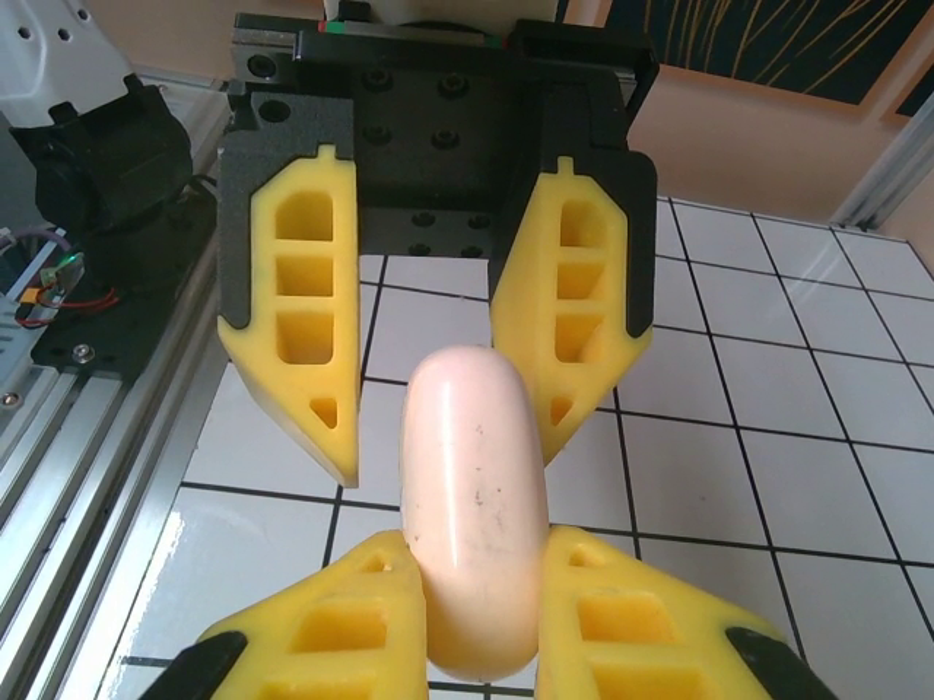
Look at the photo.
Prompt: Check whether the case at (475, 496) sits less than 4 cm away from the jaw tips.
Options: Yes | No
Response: Yes

